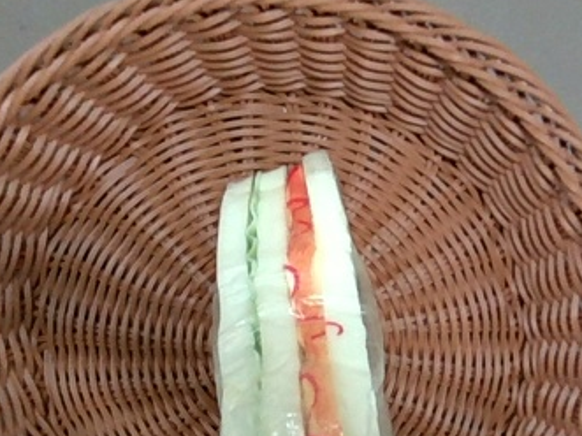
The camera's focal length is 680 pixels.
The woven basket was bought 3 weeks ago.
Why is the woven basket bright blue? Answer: It isn't blue; it's brown.
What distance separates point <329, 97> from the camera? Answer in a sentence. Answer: The distance from the camera to point <329, 97> is 30.2 cm.
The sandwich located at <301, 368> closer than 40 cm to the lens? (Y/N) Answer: Y.
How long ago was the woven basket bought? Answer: The woven basket was bought 3 weeks ago.
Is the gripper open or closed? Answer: The gripper can't be seen in this photo, so there's no telling.
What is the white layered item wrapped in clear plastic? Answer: It is a packaged sandwich.
